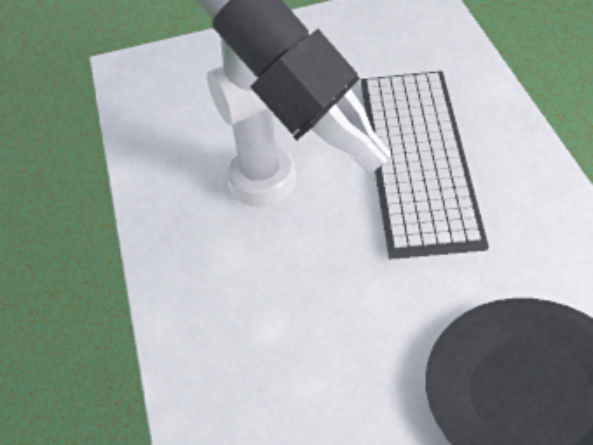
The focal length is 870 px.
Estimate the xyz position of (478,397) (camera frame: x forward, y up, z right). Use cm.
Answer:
(100.4, -19.8, 20.8)

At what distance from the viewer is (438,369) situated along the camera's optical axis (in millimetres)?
1015

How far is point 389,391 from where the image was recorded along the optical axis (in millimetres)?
1022

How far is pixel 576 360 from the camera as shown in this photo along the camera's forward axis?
102.3 cm

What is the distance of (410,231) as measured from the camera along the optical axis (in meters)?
1.16

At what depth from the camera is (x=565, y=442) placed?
96.0 centimetres

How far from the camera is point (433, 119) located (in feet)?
4.23

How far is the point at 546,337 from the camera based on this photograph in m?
1.04

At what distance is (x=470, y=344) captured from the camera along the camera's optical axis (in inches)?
41.00

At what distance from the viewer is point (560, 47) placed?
2558 millimetres
